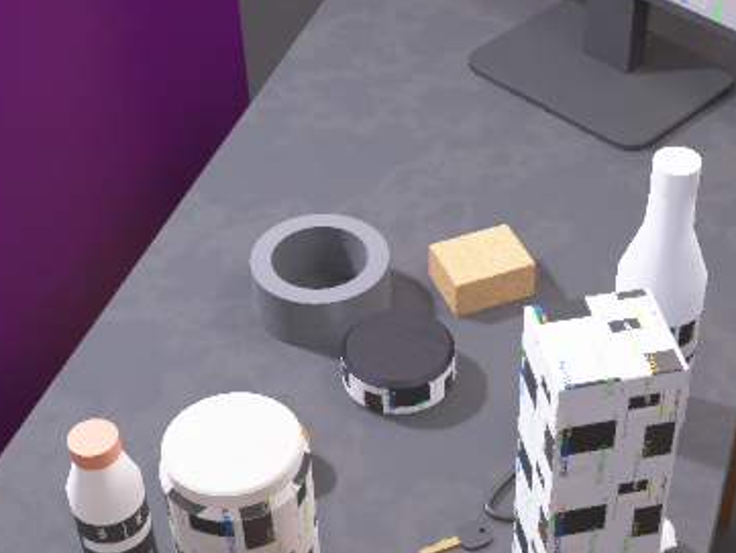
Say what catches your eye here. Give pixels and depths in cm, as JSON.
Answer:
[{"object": "bottle", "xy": [111, 515], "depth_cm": 88.1}, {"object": "can", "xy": [398, 362], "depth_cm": 104.9}]

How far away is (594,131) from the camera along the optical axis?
1.306 m

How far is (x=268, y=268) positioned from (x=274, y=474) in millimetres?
313

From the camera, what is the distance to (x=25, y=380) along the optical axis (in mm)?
1474

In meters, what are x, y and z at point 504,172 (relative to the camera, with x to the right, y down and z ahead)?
(0.121, -0.093, 1.276)

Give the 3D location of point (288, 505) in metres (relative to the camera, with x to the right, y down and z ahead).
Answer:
(-0.047, 0.134, 0.840)

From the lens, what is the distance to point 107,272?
160.3 cm

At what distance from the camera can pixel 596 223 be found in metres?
1.217

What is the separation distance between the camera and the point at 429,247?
1.154 m

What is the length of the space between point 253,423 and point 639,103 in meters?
0.626

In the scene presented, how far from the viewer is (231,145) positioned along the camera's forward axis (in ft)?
4.330

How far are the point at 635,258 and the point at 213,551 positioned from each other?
33.2cm

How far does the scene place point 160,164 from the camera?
1680 millimetres

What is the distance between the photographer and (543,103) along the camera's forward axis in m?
1.340
